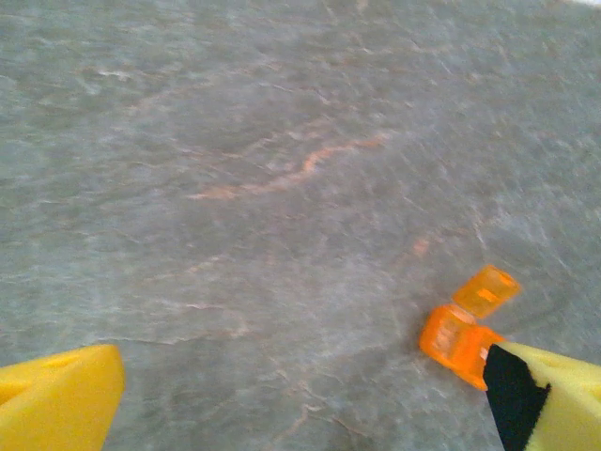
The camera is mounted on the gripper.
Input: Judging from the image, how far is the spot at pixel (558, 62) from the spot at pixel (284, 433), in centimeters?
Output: Looks like 48.8 cm.
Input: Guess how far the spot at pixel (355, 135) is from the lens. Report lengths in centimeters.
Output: Close to 32.3 cm.
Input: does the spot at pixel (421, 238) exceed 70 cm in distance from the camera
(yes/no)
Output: No
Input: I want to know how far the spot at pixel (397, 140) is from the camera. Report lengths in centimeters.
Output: Somewhere near 33.3 cm.
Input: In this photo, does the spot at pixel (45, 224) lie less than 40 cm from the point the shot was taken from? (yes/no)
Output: Yes
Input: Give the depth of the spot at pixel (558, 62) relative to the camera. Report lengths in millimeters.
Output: About 425 mm.
